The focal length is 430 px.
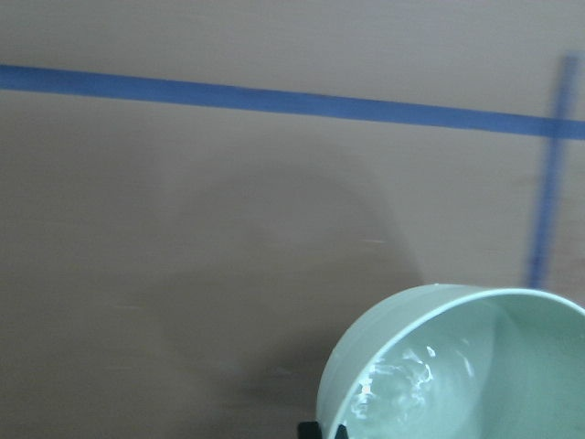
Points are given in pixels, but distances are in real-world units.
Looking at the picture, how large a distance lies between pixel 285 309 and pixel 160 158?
91 millimetres

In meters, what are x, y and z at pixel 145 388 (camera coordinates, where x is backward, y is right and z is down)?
(-0.198, -0.069, 0.078)

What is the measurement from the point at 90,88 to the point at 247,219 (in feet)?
0.28

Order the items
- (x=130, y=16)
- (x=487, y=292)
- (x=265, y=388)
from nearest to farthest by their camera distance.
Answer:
1. (x=487, y=292)
2. (x=130, y=16)
3. (x=265, y=388)

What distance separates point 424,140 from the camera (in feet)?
0.69

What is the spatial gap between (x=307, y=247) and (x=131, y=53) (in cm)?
11.6

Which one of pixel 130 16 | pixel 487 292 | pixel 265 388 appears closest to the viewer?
pixel 487 292

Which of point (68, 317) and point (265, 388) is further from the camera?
point (265, 388)

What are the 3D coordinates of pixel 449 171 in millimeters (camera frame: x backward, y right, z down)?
(-215, 79, -26)

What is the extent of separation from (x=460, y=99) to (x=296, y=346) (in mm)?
147

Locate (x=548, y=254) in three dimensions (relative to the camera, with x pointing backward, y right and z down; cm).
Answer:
(-23.3, 14.0, 1.8)

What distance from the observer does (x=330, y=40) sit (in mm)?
195

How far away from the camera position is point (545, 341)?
0.18 m

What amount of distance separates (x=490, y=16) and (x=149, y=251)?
0.652ft

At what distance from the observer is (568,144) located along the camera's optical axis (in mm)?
226

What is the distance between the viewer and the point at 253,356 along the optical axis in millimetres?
206

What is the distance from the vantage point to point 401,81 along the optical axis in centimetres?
20.4

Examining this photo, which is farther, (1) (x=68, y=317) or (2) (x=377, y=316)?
(1) (x=68, y=317)

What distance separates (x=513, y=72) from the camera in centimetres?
21.5

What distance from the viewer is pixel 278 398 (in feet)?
0.69

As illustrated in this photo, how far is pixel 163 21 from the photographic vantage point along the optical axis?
181 mm

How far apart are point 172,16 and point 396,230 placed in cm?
14.2
